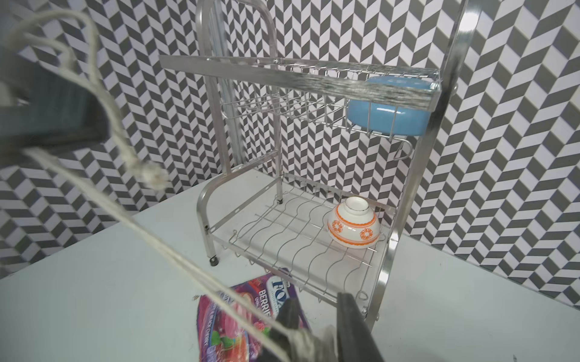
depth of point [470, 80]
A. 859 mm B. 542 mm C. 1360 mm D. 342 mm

D.

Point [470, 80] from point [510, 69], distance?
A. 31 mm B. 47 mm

B.

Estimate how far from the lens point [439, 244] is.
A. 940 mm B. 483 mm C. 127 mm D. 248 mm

B.

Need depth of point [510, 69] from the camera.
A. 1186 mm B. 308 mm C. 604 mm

B.

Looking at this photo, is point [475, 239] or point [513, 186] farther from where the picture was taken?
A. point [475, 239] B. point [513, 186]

A.

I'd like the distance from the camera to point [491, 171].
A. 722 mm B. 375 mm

B.

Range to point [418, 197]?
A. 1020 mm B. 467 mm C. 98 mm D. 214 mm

B.

